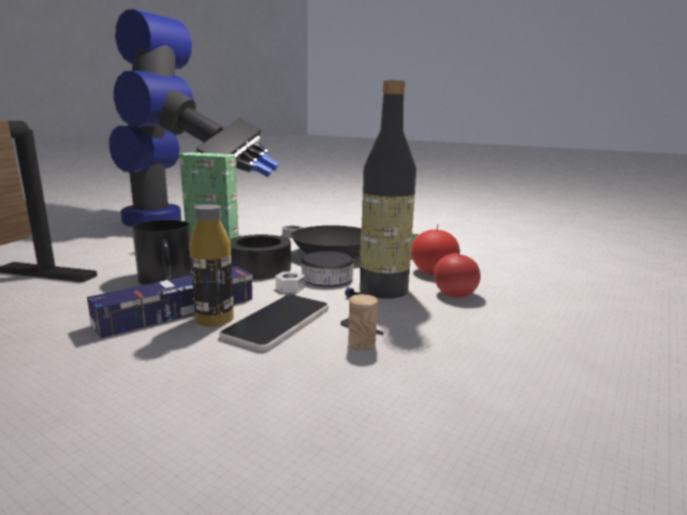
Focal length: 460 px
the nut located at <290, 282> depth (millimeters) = 687
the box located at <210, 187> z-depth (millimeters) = 839
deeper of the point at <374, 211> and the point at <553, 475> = point at <374, 211>
